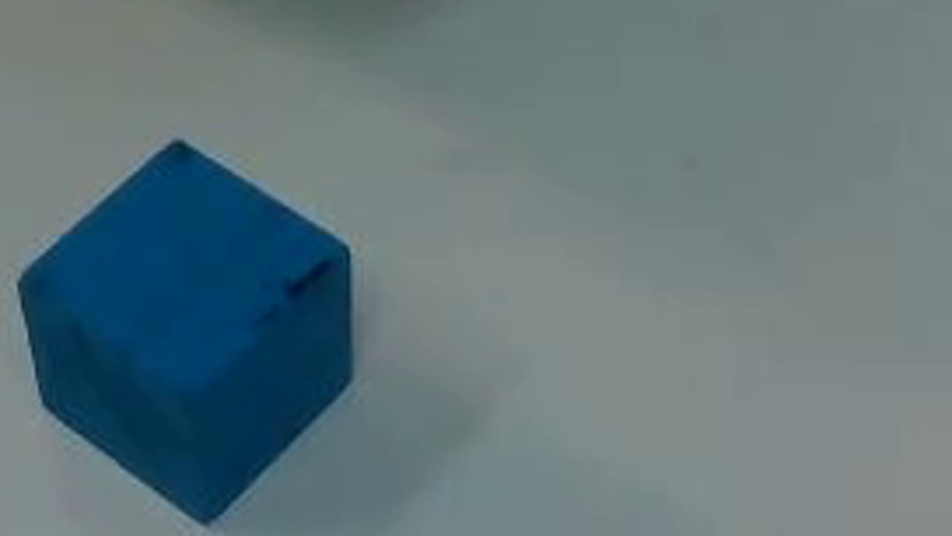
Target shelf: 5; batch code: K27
open gripper how much for the blue cube at [190, 327] (centimeters)?
Answer: 6.7 cm.
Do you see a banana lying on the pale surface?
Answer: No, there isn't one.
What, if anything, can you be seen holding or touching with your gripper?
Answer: Nothing can be seen held or touched by the gripper.
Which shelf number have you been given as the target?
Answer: Shelf 5
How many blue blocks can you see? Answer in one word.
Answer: One
